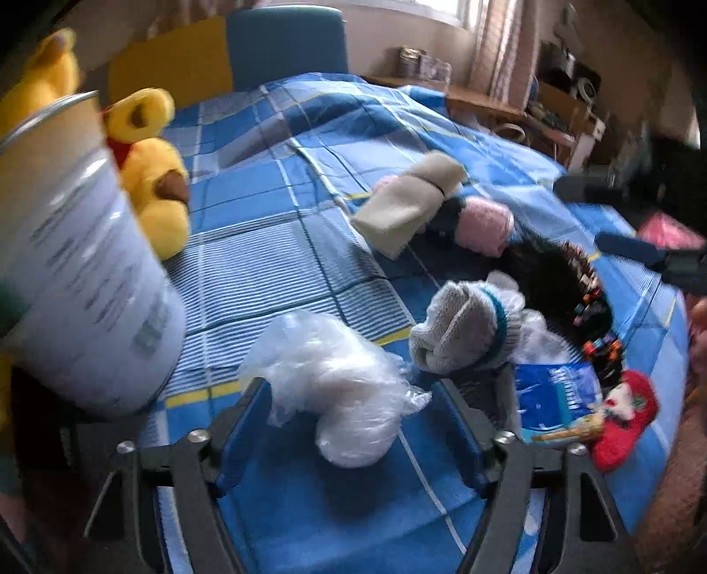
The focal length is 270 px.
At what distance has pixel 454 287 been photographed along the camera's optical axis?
0.414ft

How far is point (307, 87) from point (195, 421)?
1.932 ft

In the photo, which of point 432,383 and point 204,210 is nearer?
point 432,383

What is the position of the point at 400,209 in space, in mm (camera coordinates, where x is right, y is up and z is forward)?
(36, 72, 186)

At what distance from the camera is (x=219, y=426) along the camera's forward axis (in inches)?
2.89

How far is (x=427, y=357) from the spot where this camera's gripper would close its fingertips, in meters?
0.04

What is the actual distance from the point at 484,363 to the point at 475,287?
0.04m

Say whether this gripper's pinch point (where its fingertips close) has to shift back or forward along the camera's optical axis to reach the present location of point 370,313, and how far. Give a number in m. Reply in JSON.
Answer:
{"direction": "forward", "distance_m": 0.050}

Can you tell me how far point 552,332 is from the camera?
0.524 feet

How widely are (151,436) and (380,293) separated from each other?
0.599ft

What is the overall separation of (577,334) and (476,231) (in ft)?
0.41

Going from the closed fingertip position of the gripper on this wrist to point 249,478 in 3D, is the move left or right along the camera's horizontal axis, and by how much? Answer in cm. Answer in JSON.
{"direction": "left", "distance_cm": 5.3}

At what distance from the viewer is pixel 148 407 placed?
13.0 cm

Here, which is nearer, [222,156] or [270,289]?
[270,289]

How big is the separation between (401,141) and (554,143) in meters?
1.74

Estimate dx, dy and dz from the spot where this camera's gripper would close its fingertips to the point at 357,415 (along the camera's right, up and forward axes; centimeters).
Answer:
(0.3, -0.8, -2.8)

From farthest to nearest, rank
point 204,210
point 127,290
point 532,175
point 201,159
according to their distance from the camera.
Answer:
1. point 201,159
2. point 532,175
3. point 204,210
4. point 127,290

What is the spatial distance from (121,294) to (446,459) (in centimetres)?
18.9

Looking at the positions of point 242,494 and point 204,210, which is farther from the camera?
point 204,210

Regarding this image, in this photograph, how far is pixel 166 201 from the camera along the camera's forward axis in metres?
0.17

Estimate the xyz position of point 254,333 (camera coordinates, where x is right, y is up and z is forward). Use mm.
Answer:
(-62, -16, 167)

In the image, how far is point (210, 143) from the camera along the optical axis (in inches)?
16.24

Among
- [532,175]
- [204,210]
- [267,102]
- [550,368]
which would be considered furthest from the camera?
[267,102]

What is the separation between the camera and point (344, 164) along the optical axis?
30.4 centimetres

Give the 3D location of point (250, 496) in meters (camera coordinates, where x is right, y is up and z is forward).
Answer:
(-0.052, -0.097, 0.109)

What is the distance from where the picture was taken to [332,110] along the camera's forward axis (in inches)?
14.76

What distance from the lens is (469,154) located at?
359 mm
